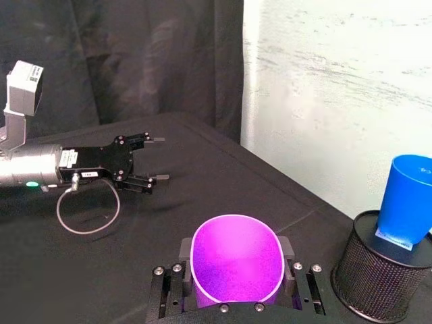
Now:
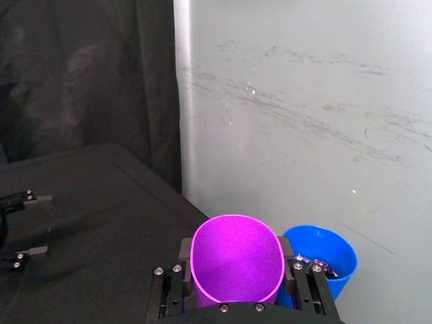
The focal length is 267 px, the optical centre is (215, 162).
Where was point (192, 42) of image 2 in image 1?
[260, 16]
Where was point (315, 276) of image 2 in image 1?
on the gripper
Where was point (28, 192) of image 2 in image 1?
[146, 133]
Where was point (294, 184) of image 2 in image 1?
[362, 152]
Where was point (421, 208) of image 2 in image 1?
out of view
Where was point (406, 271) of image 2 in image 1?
out of view
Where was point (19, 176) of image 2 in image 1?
[112, 135]
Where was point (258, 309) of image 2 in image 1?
on the gripper
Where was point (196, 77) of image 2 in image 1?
[261, 51]
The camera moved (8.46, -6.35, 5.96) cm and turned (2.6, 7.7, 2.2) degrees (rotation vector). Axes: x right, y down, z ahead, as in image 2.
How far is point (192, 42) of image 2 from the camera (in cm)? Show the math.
In image 1: (260, 16)
Lens distortion: small
Without the rotation = (260, 16) rotated by (-2.6, -7.7, -2.2) degrees = (218, 32)
Disparity in x = 218 - 192 = 26 px
Pixels from centre = 218 - 215 = 3 px
Depth = (focal length · move right - pixels from centre · move ahead) / disparity = (267 · 8.46 - 3 · 5.96) / 26 = (2258.82 - 17.88) / 26 = 2240.94 / 26 = 86.2 cm
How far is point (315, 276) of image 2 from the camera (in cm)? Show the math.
In image 1: it moves with the camera, so can't triangulate
Depth by eye ≈ 13.5 cm
